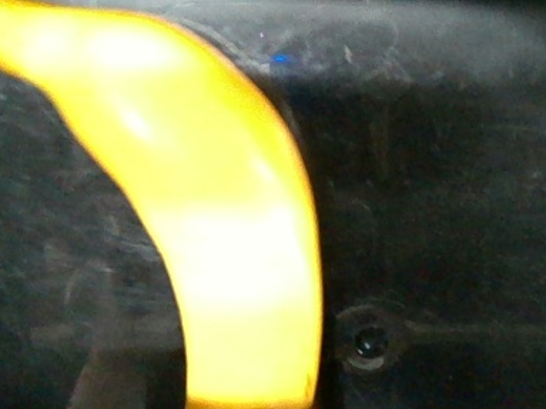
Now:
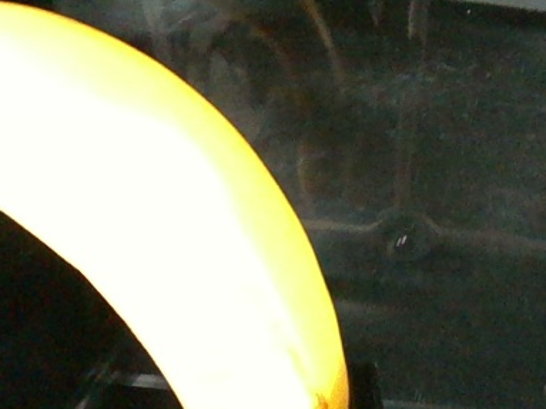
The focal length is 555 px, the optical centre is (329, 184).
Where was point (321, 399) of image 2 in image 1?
moved
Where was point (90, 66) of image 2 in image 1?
moved
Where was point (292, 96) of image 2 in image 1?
hidden
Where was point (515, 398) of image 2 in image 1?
out of view
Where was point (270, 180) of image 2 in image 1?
moved
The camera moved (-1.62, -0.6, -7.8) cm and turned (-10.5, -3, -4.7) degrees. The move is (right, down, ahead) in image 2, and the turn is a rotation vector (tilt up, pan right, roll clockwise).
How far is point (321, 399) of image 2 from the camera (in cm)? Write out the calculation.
Match in image 1: it moved, so can't triangulate
Estimated depth ≈ 10.9 cm
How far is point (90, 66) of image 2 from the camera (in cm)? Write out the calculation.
Match in image 1: it moved, so can't triangulate
Estimated depth ≈ 9.3 cm
